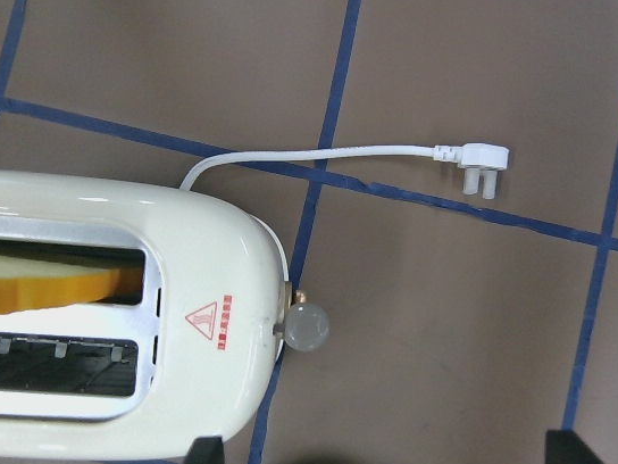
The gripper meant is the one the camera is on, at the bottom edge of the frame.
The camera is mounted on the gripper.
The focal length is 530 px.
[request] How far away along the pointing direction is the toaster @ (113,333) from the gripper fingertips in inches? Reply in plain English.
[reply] Approx. 3.2 in.
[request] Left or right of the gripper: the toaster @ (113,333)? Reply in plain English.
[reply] Going by the photo, left.
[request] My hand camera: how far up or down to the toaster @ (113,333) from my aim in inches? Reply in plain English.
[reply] I'd say 0.6 in up.
